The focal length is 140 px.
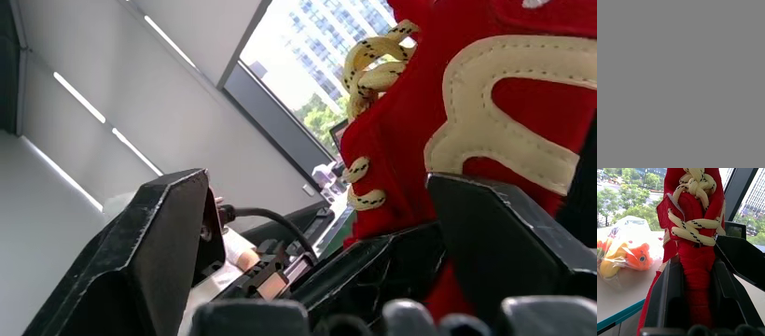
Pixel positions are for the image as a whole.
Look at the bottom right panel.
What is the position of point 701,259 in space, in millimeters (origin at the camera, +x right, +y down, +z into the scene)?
(11, 4, 74)

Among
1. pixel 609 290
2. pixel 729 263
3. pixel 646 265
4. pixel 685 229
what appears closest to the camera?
pixel 685 229

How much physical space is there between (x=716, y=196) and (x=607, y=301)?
301mm

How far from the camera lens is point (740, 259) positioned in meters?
0.11

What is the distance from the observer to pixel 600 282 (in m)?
0.32

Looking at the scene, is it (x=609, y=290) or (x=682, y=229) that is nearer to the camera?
(x=682, y=229)

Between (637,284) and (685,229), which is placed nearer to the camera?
(685,229)

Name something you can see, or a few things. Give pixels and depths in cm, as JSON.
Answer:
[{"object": "shoe", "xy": [697, 252], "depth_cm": 7.5}]

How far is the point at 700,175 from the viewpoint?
0.08 m

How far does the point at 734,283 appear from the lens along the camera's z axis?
0.06m

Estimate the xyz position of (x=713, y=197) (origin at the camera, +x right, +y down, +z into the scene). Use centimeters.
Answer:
(2.0, -3.4, 8.4)

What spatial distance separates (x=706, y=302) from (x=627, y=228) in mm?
444

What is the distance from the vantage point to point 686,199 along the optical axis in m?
0.08

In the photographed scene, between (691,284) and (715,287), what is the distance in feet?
0.04

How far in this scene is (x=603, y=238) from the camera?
362mm

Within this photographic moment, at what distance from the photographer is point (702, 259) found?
7.4 cm

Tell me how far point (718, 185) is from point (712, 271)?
0.06 m

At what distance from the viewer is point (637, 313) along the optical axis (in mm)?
229
